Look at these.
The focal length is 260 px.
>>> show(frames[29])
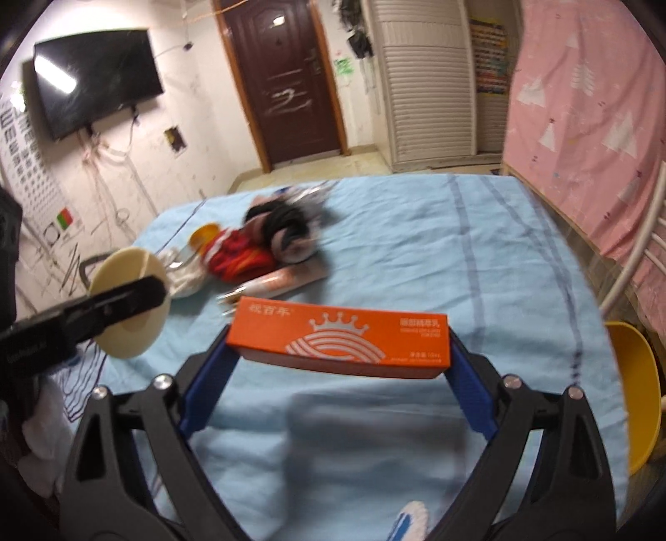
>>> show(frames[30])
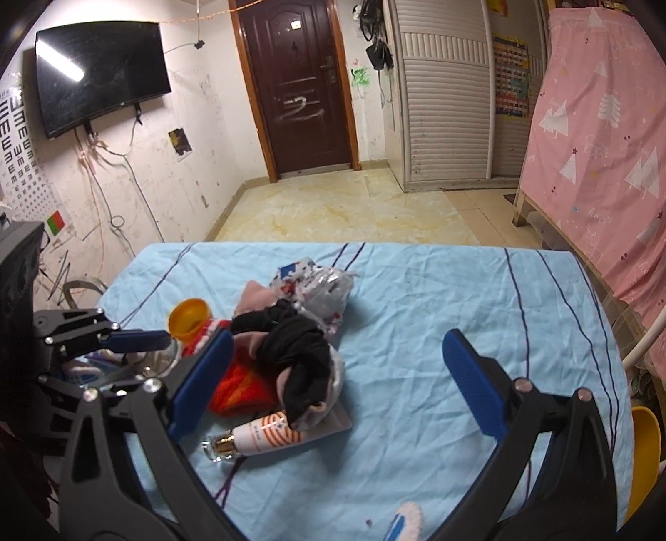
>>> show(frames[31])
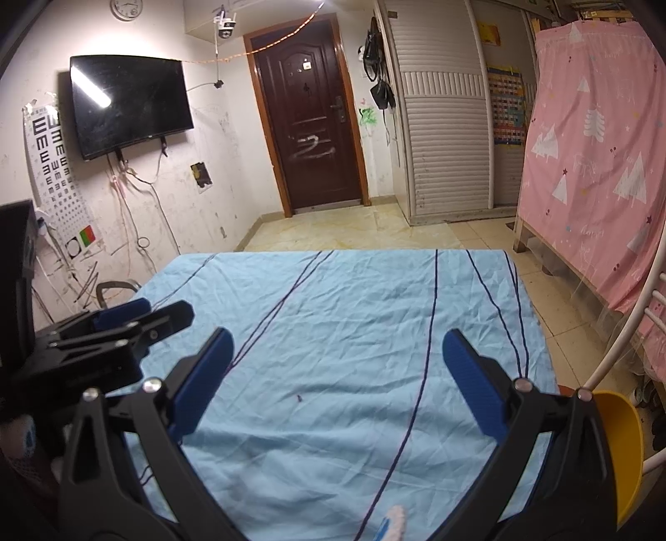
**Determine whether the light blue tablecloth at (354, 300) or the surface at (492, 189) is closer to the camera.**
light blue tablecloth at (354, 300)

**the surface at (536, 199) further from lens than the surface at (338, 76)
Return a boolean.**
False

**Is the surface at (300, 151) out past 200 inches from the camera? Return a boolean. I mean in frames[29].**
False

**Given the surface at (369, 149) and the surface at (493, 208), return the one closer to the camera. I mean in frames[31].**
surface at (493, 208)

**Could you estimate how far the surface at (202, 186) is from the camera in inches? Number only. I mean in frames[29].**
68.6

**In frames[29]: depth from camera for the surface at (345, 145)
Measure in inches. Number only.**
92.0

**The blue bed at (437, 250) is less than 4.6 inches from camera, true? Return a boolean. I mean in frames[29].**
False

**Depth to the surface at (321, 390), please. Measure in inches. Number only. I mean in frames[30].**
4.6

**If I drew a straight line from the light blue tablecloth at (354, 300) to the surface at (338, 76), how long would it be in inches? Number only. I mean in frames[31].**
95.2

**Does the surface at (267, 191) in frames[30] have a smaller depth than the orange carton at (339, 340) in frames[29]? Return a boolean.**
False

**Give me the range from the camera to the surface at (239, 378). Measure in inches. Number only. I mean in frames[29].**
5.8

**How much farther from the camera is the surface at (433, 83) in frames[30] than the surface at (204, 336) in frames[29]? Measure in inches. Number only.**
45.2

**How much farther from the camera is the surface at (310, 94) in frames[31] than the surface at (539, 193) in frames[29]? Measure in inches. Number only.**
38.7

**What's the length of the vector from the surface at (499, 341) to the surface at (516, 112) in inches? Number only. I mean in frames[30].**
86.4

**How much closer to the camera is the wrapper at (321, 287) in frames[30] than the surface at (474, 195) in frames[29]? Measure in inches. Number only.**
2.6

